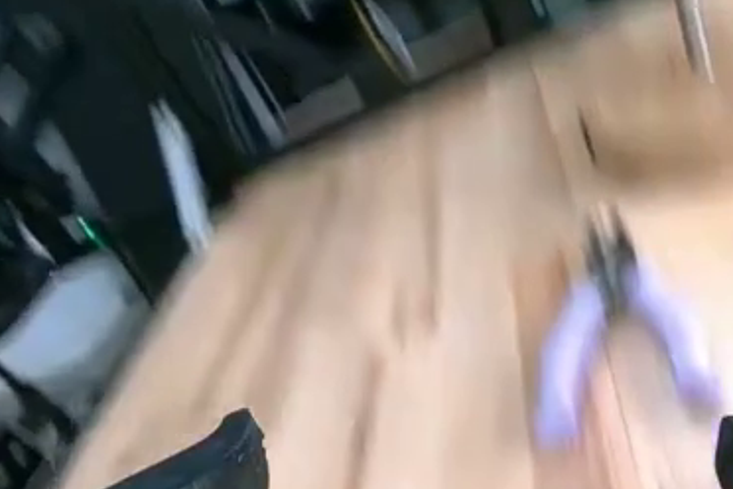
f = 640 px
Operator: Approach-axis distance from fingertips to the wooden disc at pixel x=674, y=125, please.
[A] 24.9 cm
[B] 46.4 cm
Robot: [A] 24.9 cm
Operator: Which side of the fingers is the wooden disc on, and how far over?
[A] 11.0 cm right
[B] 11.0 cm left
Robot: [A] 11.0 cm right
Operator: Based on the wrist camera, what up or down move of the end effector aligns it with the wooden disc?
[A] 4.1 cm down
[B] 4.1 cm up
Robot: [B] 4.1 cm up
